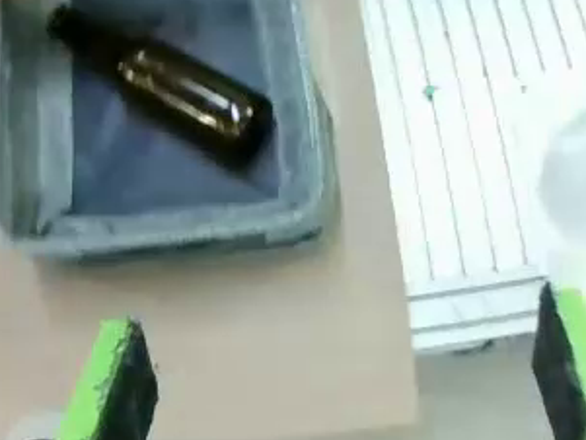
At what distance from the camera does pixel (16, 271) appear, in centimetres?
Around 51.8 cm.
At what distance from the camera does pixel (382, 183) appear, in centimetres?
Around 51.6 cm.
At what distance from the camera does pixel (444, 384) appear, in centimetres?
Around 131.2 cm.
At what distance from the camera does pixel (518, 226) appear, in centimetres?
Around 65.0 cm.
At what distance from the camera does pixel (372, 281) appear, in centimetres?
Around 50.3 cm.
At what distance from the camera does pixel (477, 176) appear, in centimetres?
Around 66.2 cm.
